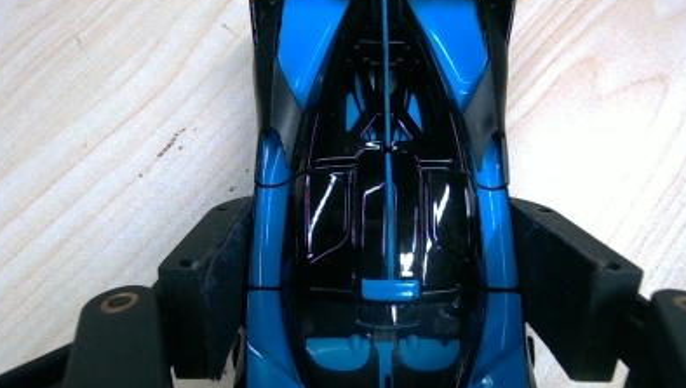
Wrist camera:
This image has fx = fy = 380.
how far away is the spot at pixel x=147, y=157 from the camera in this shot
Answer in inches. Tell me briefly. That's 5 in.
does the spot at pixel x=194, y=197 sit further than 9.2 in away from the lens No.
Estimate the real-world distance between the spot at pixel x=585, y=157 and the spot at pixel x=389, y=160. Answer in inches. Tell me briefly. That's roughly 3 in.
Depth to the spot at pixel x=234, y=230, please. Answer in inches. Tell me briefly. That's 3 in.
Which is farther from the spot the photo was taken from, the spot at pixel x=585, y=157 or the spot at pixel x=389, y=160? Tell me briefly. It would be the spot at pixel x=585, y=157.
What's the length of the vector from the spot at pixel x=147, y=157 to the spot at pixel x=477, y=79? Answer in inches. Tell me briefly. About 4 in, straight-line.
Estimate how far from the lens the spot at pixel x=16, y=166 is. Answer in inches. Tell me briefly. The camera is 5 in from the spot at pixel x=16, y=166.
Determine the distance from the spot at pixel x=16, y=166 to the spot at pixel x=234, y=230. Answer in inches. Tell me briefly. Estimated: 4 in.
